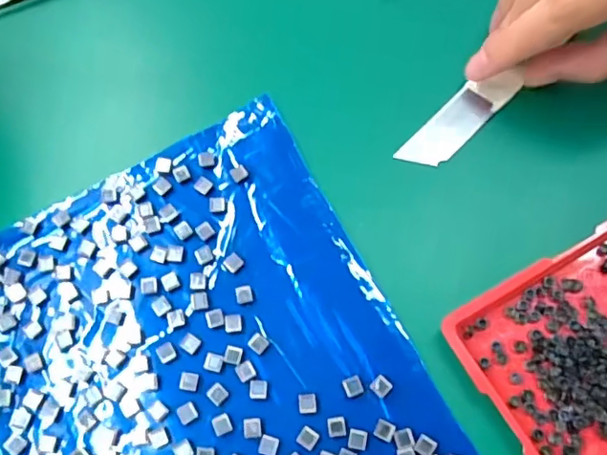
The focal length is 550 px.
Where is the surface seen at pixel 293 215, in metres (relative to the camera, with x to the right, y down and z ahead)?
(-0.004, -0.004, 0.223)

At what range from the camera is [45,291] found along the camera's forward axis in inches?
8.68

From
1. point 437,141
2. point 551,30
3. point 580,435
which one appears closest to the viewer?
point 580,435

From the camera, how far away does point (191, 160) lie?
0.24m

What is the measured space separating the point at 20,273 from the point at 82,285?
0.087 ft

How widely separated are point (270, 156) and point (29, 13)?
0.15 m

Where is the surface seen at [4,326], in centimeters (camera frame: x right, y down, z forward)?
(-11.6, 3.9, 21.4)

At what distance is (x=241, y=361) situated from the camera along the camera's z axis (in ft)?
0.66

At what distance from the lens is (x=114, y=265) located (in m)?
0.22

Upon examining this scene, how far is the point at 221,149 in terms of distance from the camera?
9.46 inches

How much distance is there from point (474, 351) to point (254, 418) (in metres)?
0.08

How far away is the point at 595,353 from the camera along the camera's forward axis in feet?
0.62

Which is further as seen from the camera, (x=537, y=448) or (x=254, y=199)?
(x=254, y=199)

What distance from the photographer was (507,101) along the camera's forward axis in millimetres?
236

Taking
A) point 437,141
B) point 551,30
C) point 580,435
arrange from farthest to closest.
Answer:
1. point 437,141
2. point 551,30
3. point 580,435

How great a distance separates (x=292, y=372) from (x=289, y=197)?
0.234 ft

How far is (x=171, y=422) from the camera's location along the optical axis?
7.69 inches

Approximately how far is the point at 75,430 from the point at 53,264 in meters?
0.07

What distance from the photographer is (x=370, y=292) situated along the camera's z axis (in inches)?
8.28

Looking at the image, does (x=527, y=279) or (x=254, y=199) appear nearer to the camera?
(x=527, y=279)

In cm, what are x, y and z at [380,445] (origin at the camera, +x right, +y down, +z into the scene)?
(2.7, 7.7, 18.5)

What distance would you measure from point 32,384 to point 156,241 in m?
0.07

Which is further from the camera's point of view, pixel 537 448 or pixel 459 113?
pixel 459 113
